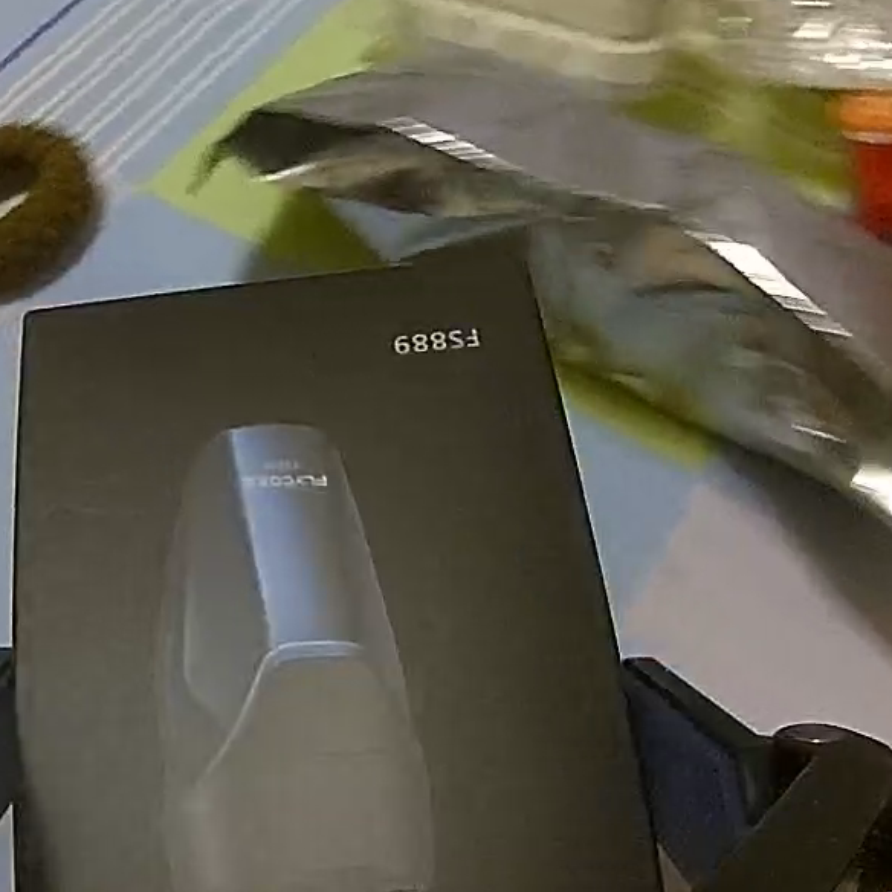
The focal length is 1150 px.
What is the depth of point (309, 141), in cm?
20.6
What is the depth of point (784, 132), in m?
0.252
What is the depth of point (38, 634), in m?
0.126
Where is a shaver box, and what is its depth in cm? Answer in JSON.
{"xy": [330, 741], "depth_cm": 11.3}
